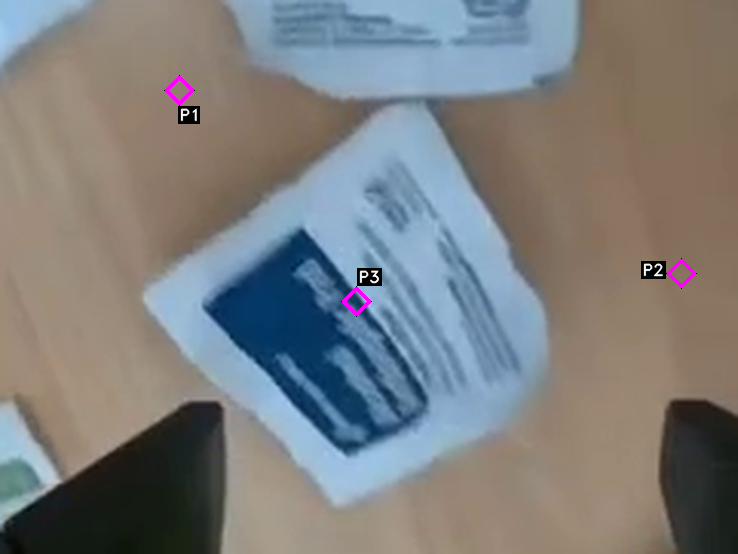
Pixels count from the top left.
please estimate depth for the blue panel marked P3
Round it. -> 0.15 meters
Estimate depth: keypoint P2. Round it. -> 0.14 meters
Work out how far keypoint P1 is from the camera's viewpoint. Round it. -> 0.14 meters
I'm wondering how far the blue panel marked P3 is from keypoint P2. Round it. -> 0.05 meters
